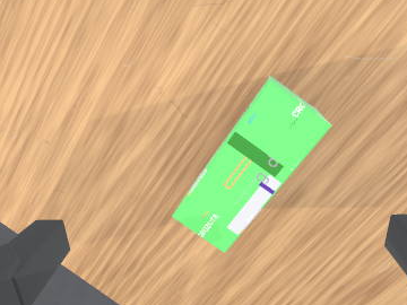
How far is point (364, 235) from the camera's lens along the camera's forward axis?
18.5cm

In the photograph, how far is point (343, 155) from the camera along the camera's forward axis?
0.578 feet

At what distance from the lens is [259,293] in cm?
20.8

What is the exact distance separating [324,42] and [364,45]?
1.9 cm

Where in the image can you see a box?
(251, 164)

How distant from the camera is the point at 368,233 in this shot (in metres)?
0.18

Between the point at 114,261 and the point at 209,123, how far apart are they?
0.12 metres

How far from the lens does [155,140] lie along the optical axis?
19.5cm

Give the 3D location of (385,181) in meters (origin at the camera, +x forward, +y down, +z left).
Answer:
(0.175, 0.016, -0.098)

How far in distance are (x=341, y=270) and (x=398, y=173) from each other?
6.7 centimetres

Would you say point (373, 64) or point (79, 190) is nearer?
point (373, 64)

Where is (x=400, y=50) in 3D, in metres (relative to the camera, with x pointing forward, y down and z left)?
(0.159, -0.049, -0.094)

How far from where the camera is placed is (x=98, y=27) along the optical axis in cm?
18.5

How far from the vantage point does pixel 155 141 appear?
0.642 feet

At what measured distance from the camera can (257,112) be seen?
0.424 ft

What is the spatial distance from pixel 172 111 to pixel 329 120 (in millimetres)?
85
